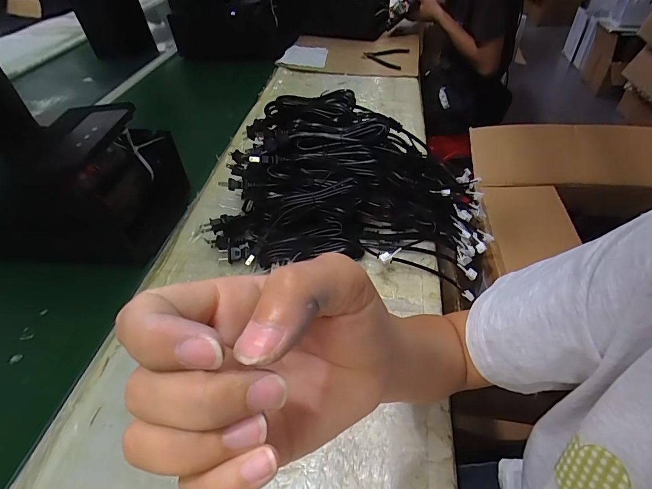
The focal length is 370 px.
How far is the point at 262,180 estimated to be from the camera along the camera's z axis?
1.879 ft

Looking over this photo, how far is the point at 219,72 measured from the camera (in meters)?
1.333

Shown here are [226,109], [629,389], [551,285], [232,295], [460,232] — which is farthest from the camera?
[226,109]

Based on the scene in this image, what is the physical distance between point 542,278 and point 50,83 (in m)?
1.593

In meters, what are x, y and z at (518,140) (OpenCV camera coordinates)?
(0.447, -0.240, 0.837)

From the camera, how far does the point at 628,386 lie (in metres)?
0.230

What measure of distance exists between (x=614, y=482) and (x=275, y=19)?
1368mm

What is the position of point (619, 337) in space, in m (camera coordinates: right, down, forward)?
(0.196, 0.062, 0.239)

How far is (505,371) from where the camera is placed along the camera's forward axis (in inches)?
12.45

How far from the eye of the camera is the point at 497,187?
762 mm

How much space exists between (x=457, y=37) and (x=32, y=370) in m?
1.283

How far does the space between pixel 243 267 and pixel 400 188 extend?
270 mm

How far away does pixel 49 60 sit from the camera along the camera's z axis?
127.8 centimetres

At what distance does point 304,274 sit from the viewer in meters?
0.127

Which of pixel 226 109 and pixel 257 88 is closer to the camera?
pixel 257 88

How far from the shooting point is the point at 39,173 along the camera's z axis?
48.2cm

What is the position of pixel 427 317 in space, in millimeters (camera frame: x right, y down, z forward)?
(101, 73, 362)

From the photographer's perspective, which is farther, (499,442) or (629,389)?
(499,442)

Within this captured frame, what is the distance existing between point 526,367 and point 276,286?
0.267 m

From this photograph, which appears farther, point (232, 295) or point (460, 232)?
point (460, 232)

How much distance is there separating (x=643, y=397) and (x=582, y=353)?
44 mm

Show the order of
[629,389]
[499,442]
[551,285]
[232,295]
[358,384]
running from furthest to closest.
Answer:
1. [499,442]
2. [551,285]
3. [629,389]
4. [358,384]
5. [232,295]

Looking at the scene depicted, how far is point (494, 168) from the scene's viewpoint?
0.887 m
